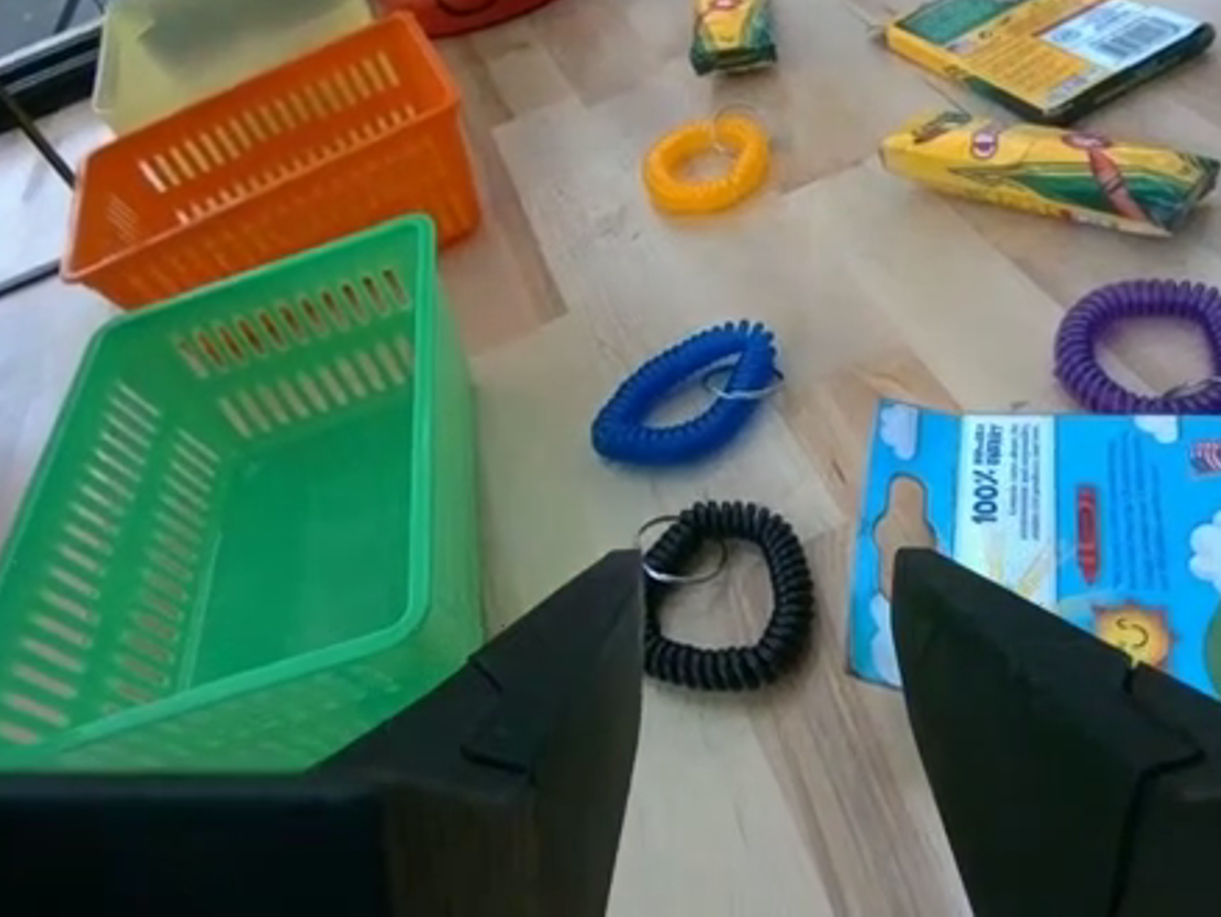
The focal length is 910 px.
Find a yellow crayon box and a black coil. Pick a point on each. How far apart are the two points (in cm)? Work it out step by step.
Yellow crayon box: at (1077, 176), depth ~ 26.5 cm
Black coil: at (742, 667), depth ~ 20.3 cm
Offset in the image plane ~ 16.4 cm
Depth offset = 26.5 - 20.3 = 6.2 cm
Total distance = sqrt(offset in the image plane**2 + depth offset**2) = sqrt(16.4**2 + 6.2**2) = 17.5 cm
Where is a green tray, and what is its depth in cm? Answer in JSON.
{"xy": [227, 609], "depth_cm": 26.5}
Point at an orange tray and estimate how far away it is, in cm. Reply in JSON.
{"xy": [369, 110], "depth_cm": 40.6}
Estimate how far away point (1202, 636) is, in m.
0.16
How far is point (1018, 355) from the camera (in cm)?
25.3
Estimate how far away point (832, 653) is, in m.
0.21
